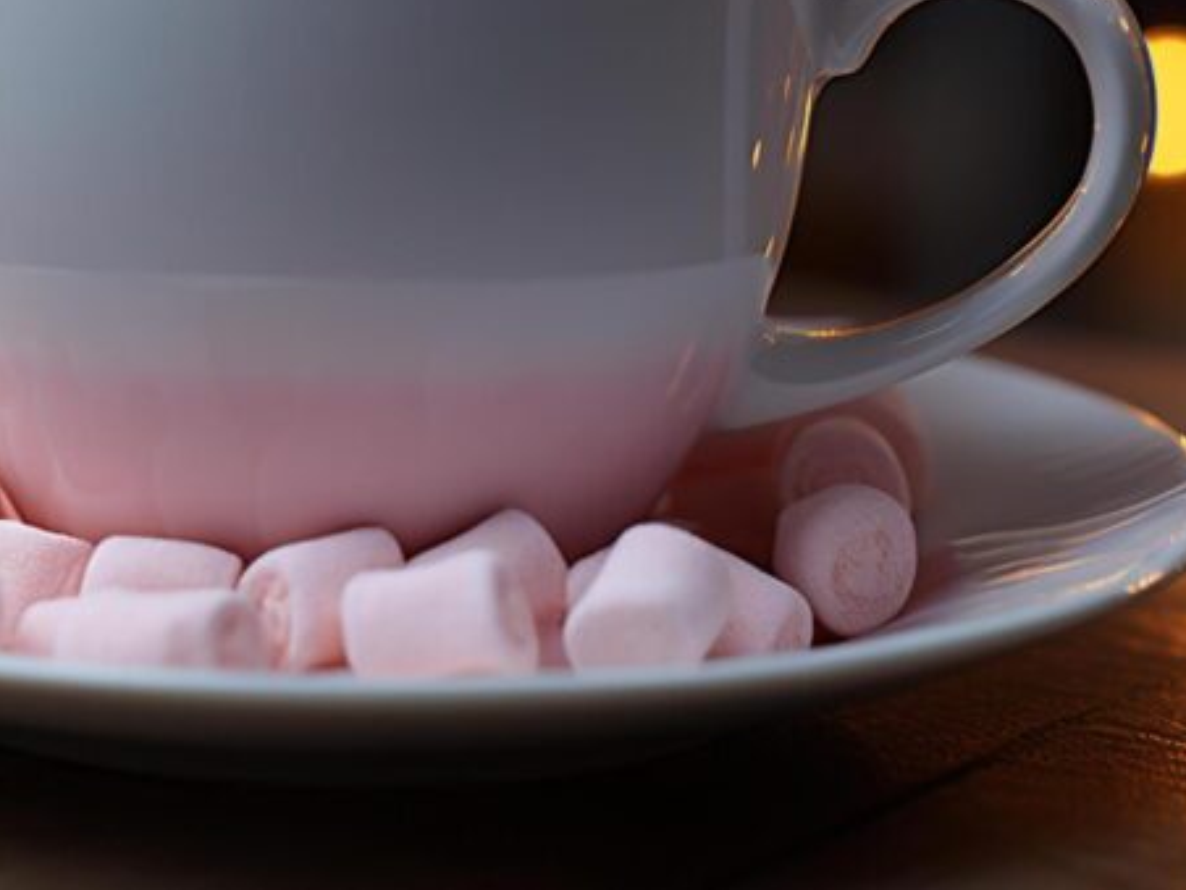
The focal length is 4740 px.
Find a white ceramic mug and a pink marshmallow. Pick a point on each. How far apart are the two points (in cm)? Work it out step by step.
White ceramic mug: pixel (397, 187), depth ≈ 44.4 cm
Pink marshmallow: pixel (148, 631), depth ≈ 43.0 cm
Gap across the image ≈ 4.6 cm
Depth gap = 44.4 - 43.0 = 1.4 cm
Straight-line distance = √(gap across the image² + depth gap²) = √(4.6² + 1.4²) = 4.8 cm
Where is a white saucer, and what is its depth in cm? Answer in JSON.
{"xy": [985, 592], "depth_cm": 46.6}
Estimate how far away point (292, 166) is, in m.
0.444
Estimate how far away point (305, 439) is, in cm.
45.7
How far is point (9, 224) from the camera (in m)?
0.461
